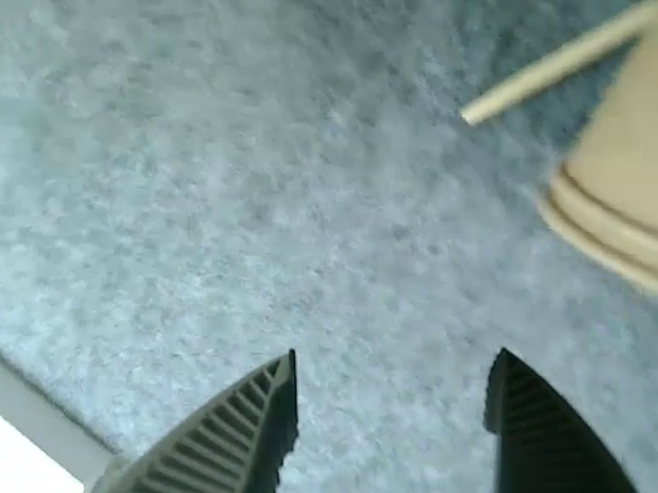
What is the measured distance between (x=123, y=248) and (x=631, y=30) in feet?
0.624

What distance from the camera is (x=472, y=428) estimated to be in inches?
8.27

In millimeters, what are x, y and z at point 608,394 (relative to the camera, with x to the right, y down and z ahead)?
(92, 48, 182)

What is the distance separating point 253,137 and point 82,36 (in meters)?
0.067

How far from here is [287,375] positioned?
0.382 feet

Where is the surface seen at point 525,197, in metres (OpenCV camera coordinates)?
(0.057, -0.014, 0.164)

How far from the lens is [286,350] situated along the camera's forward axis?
0.738 feet

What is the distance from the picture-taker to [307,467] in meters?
0.253

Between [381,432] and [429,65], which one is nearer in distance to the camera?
[429,65]

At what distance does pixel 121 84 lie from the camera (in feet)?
0.641

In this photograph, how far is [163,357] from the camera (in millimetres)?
253

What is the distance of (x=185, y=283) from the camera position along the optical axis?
0.228 m

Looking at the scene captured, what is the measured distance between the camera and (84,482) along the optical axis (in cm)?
27.7

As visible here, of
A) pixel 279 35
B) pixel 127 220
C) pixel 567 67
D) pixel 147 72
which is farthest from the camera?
pixel 127 220

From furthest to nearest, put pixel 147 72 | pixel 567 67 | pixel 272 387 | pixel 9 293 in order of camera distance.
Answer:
pixel 9 293, pixel 147 72, pixel 567 67, pixel 272 387

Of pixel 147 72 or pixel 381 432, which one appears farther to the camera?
pixel 381 432

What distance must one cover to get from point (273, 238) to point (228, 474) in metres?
0.121

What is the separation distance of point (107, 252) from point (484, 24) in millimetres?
169

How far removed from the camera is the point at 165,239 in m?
0.221

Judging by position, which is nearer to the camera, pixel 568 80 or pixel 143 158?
pixel 568 80

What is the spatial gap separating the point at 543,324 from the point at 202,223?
0.125 metres

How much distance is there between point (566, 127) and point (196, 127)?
0.383 feet

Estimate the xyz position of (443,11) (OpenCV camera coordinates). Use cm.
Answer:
(3.0, -6.2, 14.9)
